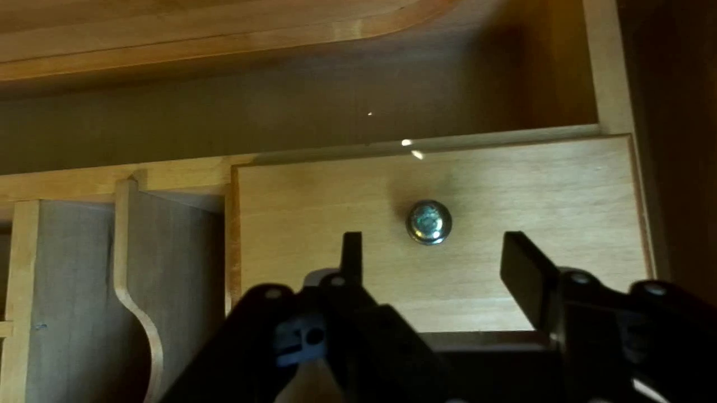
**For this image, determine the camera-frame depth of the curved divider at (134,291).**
Looks like 24.1 cm.

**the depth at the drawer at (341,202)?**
Close to 21.3 cm.

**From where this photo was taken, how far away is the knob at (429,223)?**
The depth is 19.5 cm.

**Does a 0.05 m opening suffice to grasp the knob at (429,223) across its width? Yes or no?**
Yes

